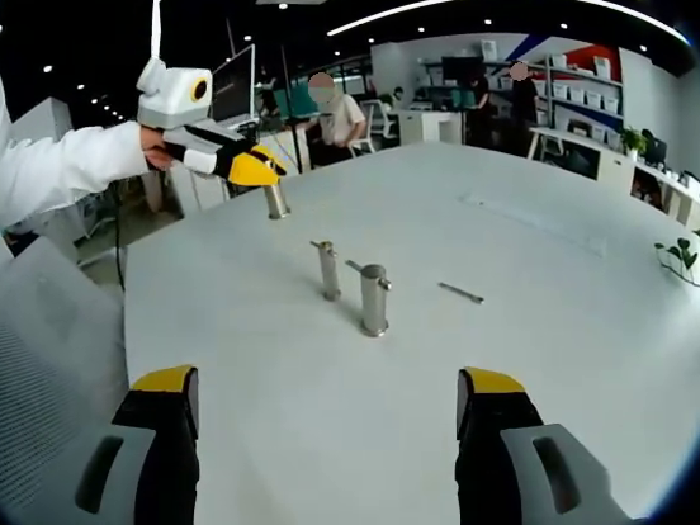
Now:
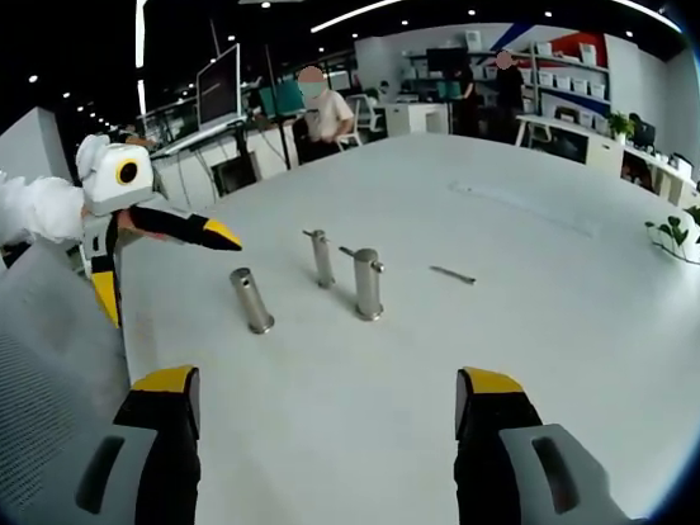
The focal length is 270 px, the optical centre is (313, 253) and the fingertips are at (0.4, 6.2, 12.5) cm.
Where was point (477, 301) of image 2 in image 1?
[484, 319]
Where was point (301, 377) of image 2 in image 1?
[301, 389]
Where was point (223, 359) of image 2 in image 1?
[224, 364]
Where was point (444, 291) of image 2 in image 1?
[451, 309]
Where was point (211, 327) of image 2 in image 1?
[213, 334]
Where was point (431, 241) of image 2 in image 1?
[440, 255]
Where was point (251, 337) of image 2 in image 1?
[253, 345]
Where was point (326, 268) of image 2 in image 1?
[332, 280]
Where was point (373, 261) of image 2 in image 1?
[380, 279]
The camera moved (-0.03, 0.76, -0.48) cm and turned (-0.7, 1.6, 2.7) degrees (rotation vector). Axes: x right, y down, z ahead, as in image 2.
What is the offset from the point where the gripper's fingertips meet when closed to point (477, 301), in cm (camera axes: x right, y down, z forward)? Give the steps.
Match in image 1: (484, 319)
Lens distortion: too large to triangulate
Estimated depth: about 22.1 cm
Right of the camera: about 15.6 cm
Down from the camera: about 4.5 cm
From the fingertips = (right, down, depth) - fingertips = (15.6, 4.5, 22.1) - (0.4, 6.2, 12.5) = (15.2, -1.7, 9.6) cm
Between the fingers? no
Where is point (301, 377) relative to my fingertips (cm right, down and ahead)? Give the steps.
Match in image 1: (301, 389)
Lens distortion: too large to triangulate
Estimated depth: about 19.6 cm
Right of the camera: about -1.0 cm
Down from the camera: about 9.7 cm
From the fingertips = (right, down, depth) - fingertips = (-1.0, 9.7, 19.6) - (0.4, 6.2, 12.5) = (-1.4, 3.5, 7.1) cm
Between the fingers? no
